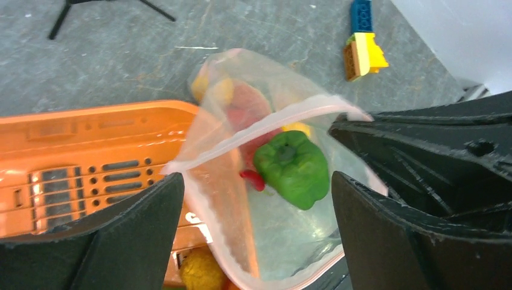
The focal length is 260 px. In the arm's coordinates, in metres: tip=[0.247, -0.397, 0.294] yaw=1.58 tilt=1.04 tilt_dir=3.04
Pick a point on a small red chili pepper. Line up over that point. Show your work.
Small red chili pepper: pixel (251, 175)
Where the gripper would land: (227, 182)
Gap right in the image ~ 0.015 m
Gap up in the image ~ 0.006 m
Image right, in the arm's axes = (cos(yaw), sin(yaw)) = (cos(1.58), sin(1.58)) = (-0.009, 1.000)
Image up, in the arm's axes = (-sin(yaw), cos(yaw)) = (-1.000, -0.009)
Move = gap right * image right + gap up * image up = 0.015 * (-0.009, 1.000) + 0.006 * (-1.000, -0.009) = (-0.006, 0.015) m
Target = tip + move = (0.247, -0.397) + (-0.006, 0.015) = (0.241, -0.382) m
Distance to move = sqrt((-0.006)**2 + 0.015**2) = 0.016 m
Lined up before the move (within 0.02 m)? 0.016 < 0.02, so yes
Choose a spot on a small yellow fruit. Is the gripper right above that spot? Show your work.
Small yellow fruit: pixel (203, 276)
Where the gripper would land: (227, 182)
Gap right in the image ~ -0.033 m
Gap up in the image ~ -0.123 m
Image right, in the arm's axes = (cos(yaw), sin(yaw)) = (cos(1.58), sin(1.58)) = (-0.009, 1.000)
Image up, in the arm's axes = (-sin(yaw), cos(yaw)) = (-1.000, -0.009)
Move = gap right * image right + gap up * image up = -0.033 * (-0.009, 1.000) + (-0.123) * (-1.000, -0.009) = (0.123, -0.032) m
Target = tip + move = (0.247, -0.397) + (0.123, -0.032) = (0.370, -0.429) m
Distance to move = sqrt(0.123**2 + (-0.032)**2) = 0.127 m
Lined up (within 0.02 m)? 0.127 >= 0.02, so no
